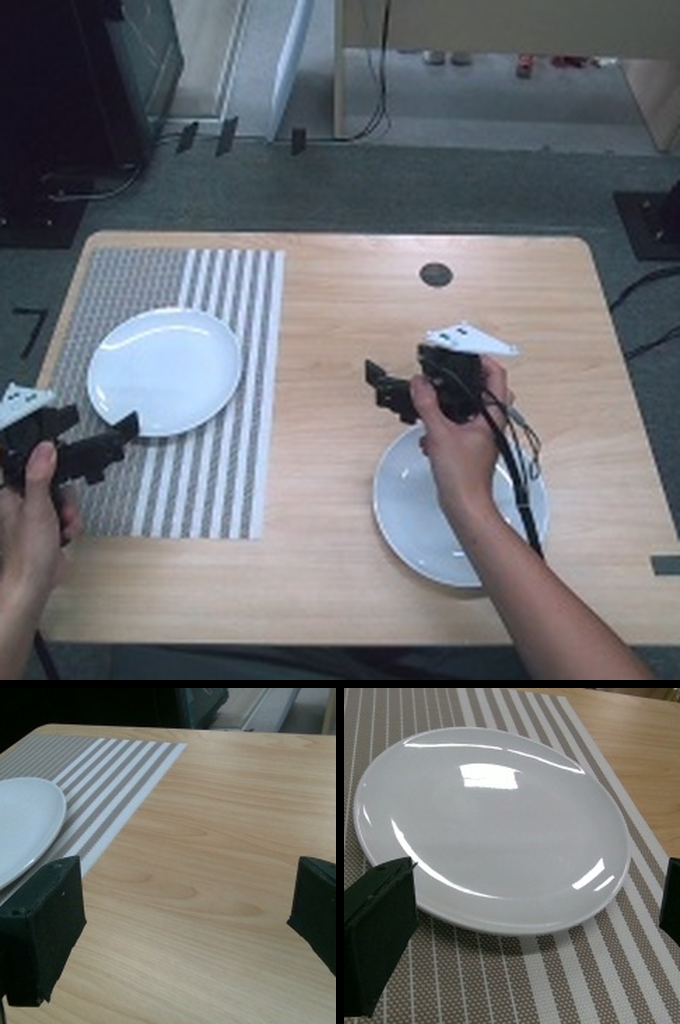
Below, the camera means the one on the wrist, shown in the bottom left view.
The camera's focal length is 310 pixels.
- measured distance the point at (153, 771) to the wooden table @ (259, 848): 6.9 inches
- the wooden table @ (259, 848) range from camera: 10.1 inches
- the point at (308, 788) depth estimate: 11.5 inches
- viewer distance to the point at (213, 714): 70.0 inches
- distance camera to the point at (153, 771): 14.5 inches
